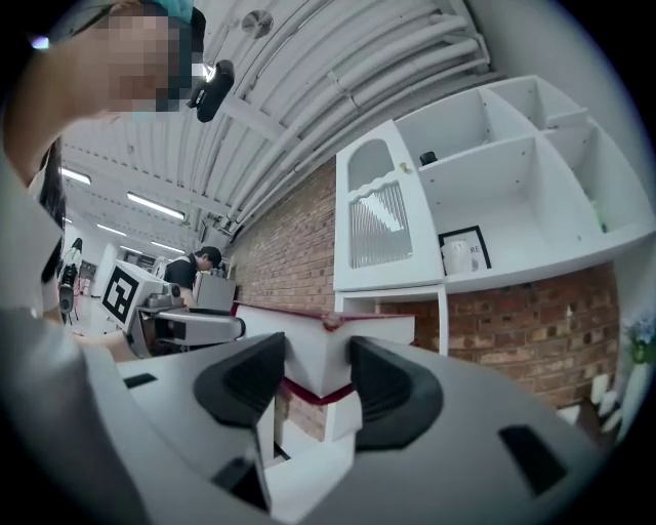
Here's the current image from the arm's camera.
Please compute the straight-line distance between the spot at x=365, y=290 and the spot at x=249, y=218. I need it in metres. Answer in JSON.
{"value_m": 2.657}
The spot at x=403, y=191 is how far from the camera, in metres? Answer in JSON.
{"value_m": 0.376}
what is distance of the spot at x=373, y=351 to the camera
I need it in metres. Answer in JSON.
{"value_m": 0.070}
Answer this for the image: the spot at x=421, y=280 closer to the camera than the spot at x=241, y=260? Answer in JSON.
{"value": true}
